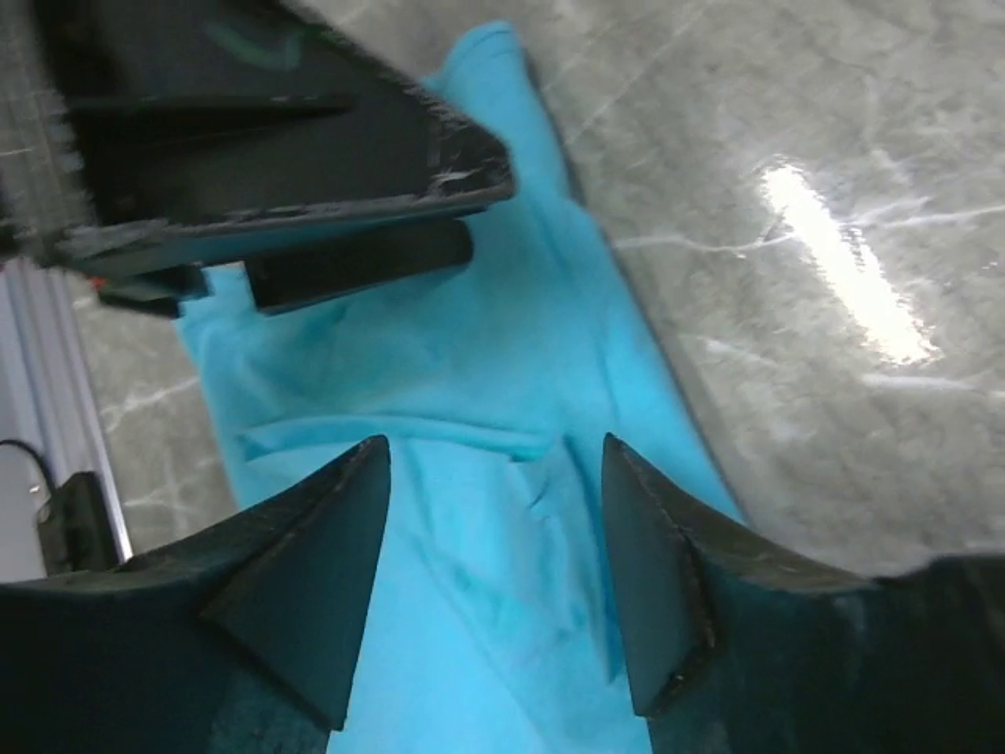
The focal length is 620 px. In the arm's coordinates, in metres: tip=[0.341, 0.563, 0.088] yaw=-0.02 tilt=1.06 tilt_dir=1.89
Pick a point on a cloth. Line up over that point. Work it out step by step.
Cloth: at (497, 368)
Where the gripper would land: (584, 445)
Gap right in the image ≈ -0.032 m
Gap up in the image ≈ 0.025 m
Image right, in the arm's axes = (cos(yaw), sin(yaw)) = (cos(-0.02), sin(-0.02)) = (1.000, -0.020)
Image up, in the arm's axes = (-sin(yaw), cos(yaw)) = (0.020, 1.000)
Move = gap right · image right + gap up · image up = -0.032 · (1.000, -0.020) + 0.025 · (0.020, 1.000) = (-0.032, 0.026) m
Target = tip + move = (0.341, 0.563) + (-0.032, 0.026) = (0.309, 0.589) m
Distance to move = √((-0.032)² + 0.026²) = 0.041 m
Lined up before the move (within 0.02 m)? 0.041 ≥ 0.02, so no
